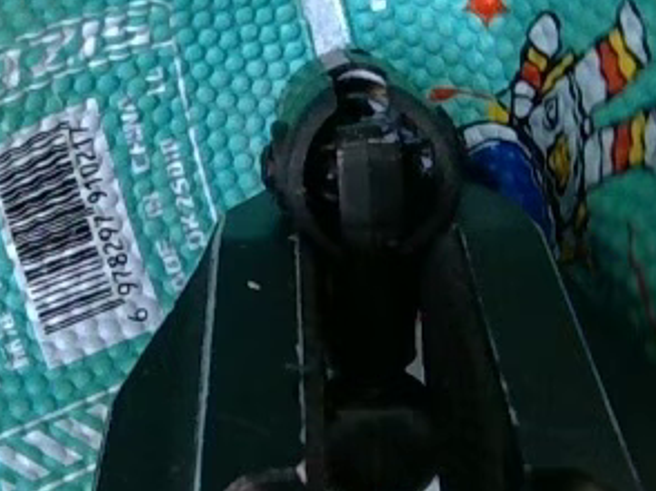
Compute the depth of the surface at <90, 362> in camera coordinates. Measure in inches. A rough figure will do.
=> Approx. 4 inches
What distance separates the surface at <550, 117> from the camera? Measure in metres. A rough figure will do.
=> Approx. 0.09 metres
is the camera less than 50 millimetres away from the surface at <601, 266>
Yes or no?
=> No
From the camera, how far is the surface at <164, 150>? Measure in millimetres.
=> Approx. 93 millimetres
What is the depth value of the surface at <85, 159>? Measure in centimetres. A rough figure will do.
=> Approx. 9 centimetres
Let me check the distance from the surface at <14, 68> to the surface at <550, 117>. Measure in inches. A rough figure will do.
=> Approx. 2 inches
